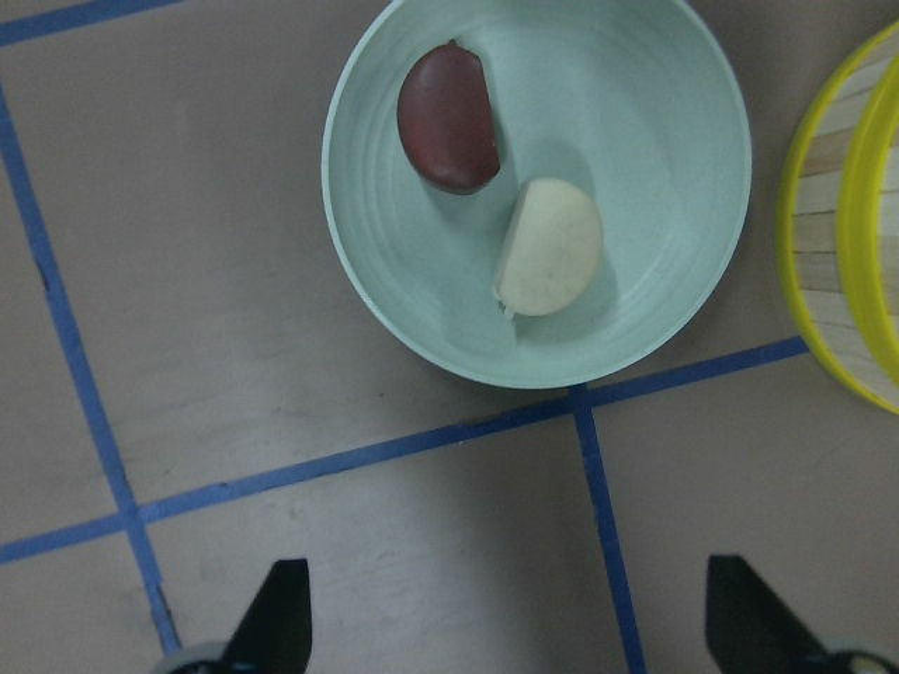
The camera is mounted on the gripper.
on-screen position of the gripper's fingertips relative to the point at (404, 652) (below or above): above
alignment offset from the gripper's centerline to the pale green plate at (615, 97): right: 66 mm and up: 158 mm
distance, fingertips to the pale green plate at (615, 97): 242 mm
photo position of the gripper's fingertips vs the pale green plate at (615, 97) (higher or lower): lower
